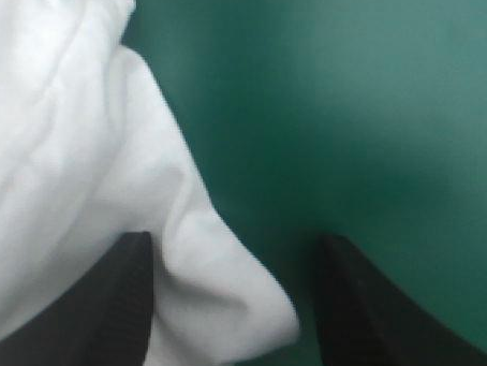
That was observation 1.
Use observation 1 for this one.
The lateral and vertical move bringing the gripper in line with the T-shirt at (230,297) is 1 millimetre to the left and 6 millimetres down.
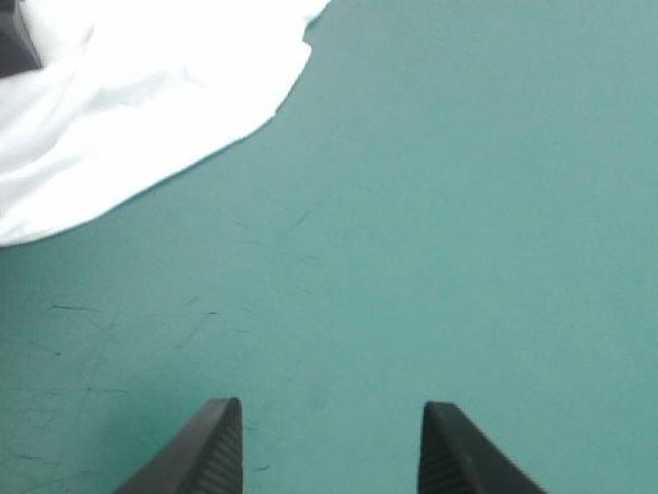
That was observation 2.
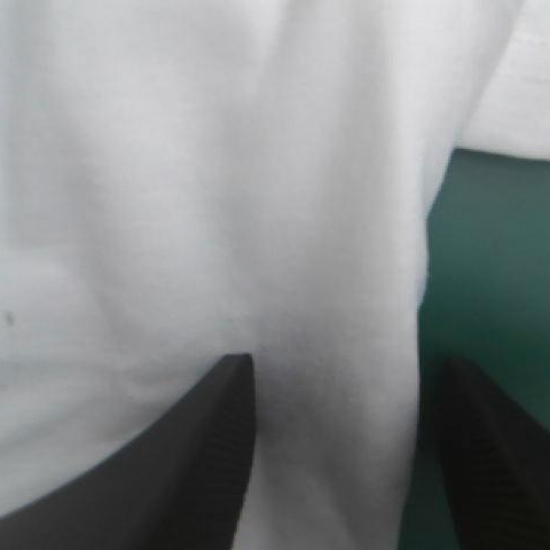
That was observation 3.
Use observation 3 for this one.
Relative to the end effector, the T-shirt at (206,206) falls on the left.
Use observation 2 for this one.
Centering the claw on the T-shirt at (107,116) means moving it 126 millimetres to the left and 31 millimetres up.
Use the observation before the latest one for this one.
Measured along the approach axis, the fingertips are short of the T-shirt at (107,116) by 268 millimetres.
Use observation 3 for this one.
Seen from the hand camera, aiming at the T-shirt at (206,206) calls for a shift up.
